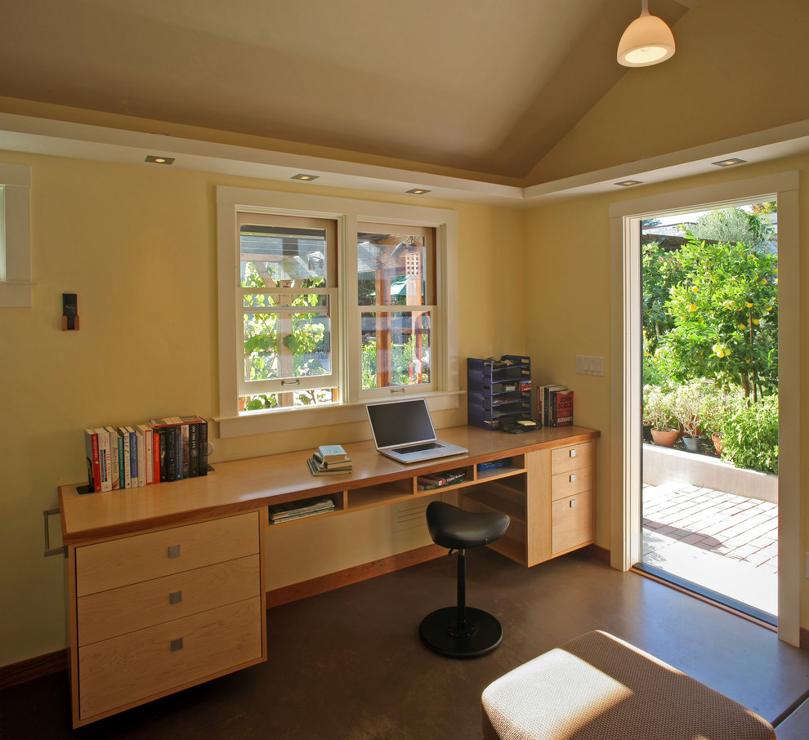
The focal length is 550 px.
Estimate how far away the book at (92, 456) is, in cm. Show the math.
Opposite edges: (90, 428), (95, 492)
True size ≈ 26.7 cm
Size in the image = √((95 − 90)² + (492 − 428)²) = 64 px
Distance = focal length × true size ÷ size in the image = 550 × 26.7 ÷ 64 = 229.5 cm
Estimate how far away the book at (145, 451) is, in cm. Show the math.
Opposite edges: (144, 424), (147, 484)
True size ≈ 26.2 cm
Size in the image = √((147 − 144)² + (484 − 424)²) = 60 px
Distance = focal length × true size ÷ size in the image = 550 × 26.2 ÷ 60 = 240.2 cm
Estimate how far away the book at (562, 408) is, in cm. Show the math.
Opposite edges: (562, 390), (562, 426)
True size ≈ 23.7 cm
Size in the image = 426 − 390 = 36 px
Distance = focal length × true size ÷ size in the image = 550 × 23.7 ÷ 36 = 362.1 cm
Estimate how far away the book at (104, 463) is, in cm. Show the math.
Opposite edges: (101, 427), (108, 490)
True size ≈ 26.9 cm
Size in the image = √((108 − 101)² + (490 − 427)²) = 63 px
Distance = focal length × true size ÷ size in the image = 550 × 26.9 ÷ 63 = 234.8 cm
